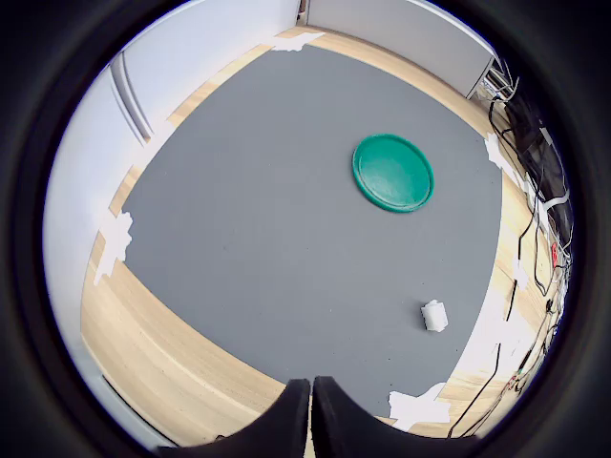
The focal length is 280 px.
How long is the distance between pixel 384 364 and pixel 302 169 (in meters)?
0.190

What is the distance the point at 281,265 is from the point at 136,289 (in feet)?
0.493

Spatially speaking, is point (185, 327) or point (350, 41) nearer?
point (185, 327)

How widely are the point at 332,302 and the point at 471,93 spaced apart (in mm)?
416

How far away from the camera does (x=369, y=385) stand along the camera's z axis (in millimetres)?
193

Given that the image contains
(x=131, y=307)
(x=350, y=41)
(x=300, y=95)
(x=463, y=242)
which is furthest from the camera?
(x=350, y=41)

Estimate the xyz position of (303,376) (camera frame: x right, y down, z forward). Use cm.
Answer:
(-0.4, 11.5, 19.4)

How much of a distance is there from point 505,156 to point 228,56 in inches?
18.10

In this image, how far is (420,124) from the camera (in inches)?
10.63

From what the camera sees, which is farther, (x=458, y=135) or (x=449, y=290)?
(x=458, y=135)

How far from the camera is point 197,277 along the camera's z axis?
0.687ft

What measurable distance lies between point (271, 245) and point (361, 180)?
3.84 inches

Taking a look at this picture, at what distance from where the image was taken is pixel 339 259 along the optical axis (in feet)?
0.725

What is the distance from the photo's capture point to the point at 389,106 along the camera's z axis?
273mm

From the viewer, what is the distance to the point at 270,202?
0.755 feet

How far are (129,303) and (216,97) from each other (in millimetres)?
255

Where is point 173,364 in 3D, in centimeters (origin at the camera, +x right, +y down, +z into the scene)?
(-12.6, 12.0, 18.5)

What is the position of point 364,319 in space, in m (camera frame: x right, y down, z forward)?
(0.046, 0.067, 0.209)

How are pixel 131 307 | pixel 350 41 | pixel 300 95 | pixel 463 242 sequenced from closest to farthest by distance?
pixel 131 307 → pixel 463 242 → pixel 300 95 → pixel 350 41

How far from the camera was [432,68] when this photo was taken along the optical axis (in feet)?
0.993

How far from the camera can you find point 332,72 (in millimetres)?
285

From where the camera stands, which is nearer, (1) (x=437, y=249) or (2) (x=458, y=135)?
(1) (x=437, y=249)

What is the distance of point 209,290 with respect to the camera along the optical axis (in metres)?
0.208
